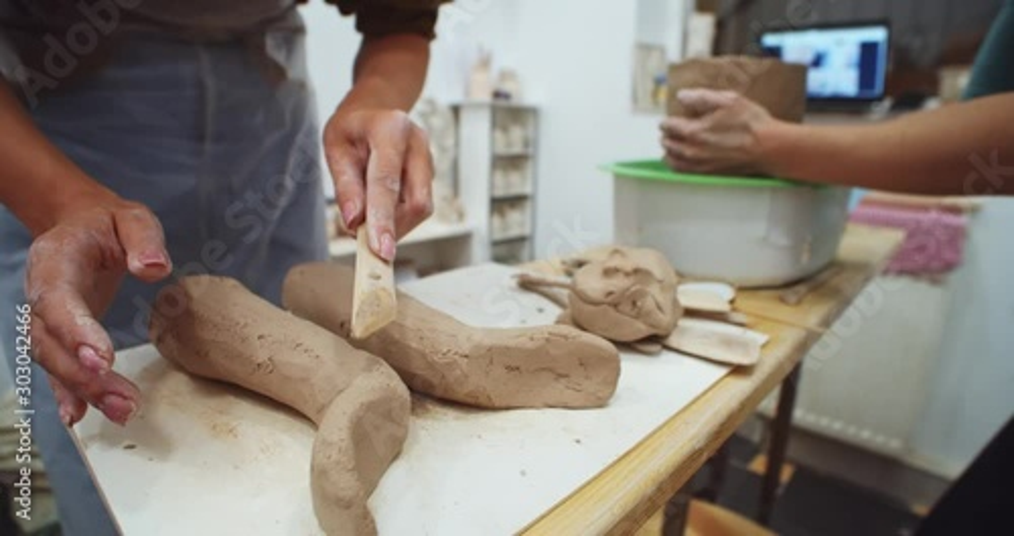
Calculate the distance from the laptop at (836, 61) to the lump of clay at (465, 348). Report lengths in cm. No need to be exact.
Answer:
159 cm
Verify: width of the pottery tool at (372, 289) > 1 cm?
Answer:
Yes
Say the depth of the pottery tool at (372, 289). Report lengths in cm. No need to be exact.
Answer:
50 cm
From where the camera stands, is the pink towel or the lump of clay at (465, 348) closer?
Answer:
The lump of clay
Guess how far the laptop is from the lens. Report lengths in cm. No need to be exact.
Answer:
174 cm
Tell me how long the lump of clay at (465, 348) is, end to end. Report lengths in cm. No need to be exact.
Answer:
28 cm
Can you measure the pink towel at (919, 236) to the pottery tool at (372, 289) in cm? No need to be exact.
Answer:
133 cm
